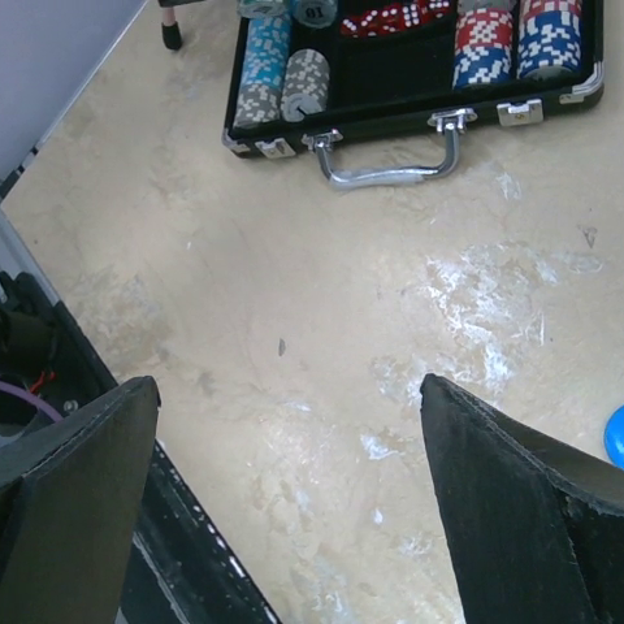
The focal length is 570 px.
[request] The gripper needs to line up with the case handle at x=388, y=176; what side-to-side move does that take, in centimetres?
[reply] 8.0 cm to the right
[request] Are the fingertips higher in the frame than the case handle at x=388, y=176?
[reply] no
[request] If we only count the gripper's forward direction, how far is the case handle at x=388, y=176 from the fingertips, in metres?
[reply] 0.303 m
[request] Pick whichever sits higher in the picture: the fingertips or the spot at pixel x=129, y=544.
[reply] the fingertips
